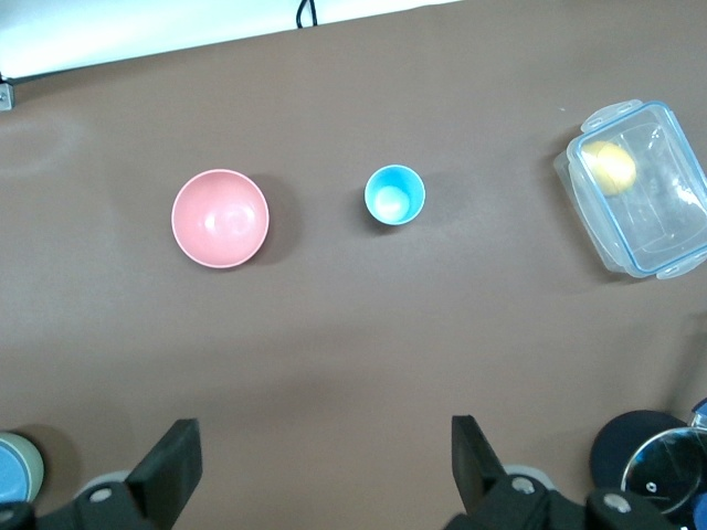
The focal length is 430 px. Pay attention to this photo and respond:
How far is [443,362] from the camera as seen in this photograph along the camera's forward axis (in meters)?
0.63

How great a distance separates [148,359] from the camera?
0.64 m

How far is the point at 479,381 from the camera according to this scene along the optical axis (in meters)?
0.63

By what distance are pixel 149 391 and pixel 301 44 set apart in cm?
57.0

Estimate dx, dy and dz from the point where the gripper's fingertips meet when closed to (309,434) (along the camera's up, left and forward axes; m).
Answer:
(-0.189, 0.058, 0.469)

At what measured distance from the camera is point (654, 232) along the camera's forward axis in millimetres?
553

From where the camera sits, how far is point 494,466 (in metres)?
0.12

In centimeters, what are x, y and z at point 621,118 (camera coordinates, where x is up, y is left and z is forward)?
(19.7, -35.3, 56.3)

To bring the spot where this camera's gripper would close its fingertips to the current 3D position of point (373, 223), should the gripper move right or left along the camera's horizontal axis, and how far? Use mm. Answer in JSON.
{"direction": "right", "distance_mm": 37}

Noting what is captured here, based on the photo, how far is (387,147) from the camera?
0.63 meters

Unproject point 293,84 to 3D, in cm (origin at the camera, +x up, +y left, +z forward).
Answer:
(27.3, 9.4, 63.7)

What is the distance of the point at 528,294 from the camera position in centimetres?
62.4

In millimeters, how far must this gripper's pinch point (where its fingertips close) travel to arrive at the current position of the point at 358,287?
470

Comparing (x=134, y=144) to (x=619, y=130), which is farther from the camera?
(x=134, y=144)

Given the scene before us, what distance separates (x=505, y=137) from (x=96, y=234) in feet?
2.07

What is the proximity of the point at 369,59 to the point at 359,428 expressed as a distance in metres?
0.55

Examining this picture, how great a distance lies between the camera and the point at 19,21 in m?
0.64

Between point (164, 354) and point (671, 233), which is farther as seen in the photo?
point (164, 354)

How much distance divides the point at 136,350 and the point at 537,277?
60.8 cm

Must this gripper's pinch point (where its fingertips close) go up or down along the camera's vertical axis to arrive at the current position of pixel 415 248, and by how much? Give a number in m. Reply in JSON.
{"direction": "up", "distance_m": 0.086}

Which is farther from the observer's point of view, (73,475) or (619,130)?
(73,475)

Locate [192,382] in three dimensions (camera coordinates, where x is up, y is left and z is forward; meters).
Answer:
(-0.174, 0.246, 0.639)

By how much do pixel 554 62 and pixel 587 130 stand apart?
0.14 metres

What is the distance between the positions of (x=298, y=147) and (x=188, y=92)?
0.622ft

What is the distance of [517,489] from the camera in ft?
0.34
